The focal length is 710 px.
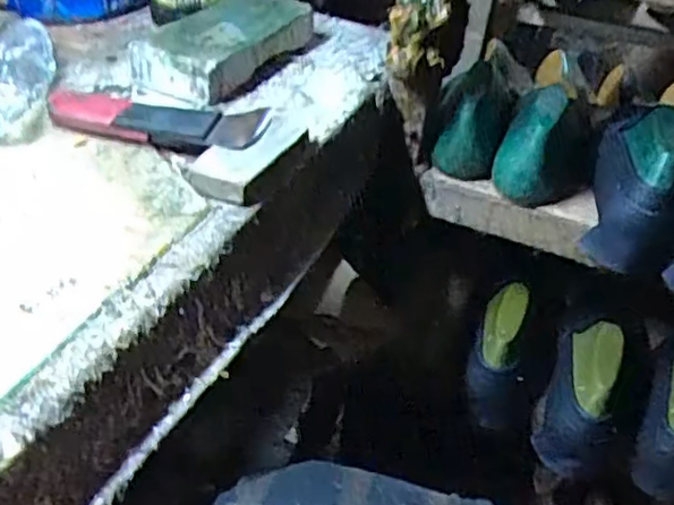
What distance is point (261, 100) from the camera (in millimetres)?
635

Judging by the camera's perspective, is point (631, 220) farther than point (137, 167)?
Yes

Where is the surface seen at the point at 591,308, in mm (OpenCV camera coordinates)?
(342, 76, 966)

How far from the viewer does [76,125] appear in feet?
1.890

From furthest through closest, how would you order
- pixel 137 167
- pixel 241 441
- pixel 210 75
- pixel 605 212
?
pixel 241 441 → pixel 605 212 → pixel 210 75 → pixel 137 167

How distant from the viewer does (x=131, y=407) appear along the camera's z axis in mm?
417

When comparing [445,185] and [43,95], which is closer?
[43,95]

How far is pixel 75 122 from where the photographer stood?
1.886ft

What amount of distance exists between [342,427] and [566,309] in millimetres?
364

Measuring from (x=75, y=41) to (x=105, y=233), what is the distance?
34.7 cm

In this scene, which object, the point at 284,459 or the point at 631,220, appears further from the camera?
the point at 284,459

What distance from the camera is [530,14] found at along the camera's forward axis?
2.988 ft

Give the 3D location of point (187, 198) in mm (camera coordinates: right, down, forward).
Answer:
(-107, -39, 509)

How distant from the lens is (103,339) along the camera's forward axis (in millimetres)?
402

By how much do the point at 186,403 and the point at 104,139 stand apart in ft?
0.808

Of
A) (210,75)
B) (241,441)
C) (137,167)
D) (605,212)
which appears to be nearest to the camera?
(137,167)

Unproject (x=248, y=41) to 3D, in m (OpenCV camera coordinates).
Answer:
(-0.081, -0.194, 0.655)

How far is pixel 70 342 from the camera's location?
39.8 centimetres

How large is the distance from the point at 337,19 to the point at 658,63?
22.96 inches

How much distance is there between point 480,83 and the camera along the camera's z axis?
0.737 m

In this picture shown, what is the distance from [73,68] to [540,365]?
65.7cm

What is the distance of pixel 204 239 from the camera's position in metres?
0.483

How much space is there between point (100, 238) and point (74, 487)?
0.162 metres
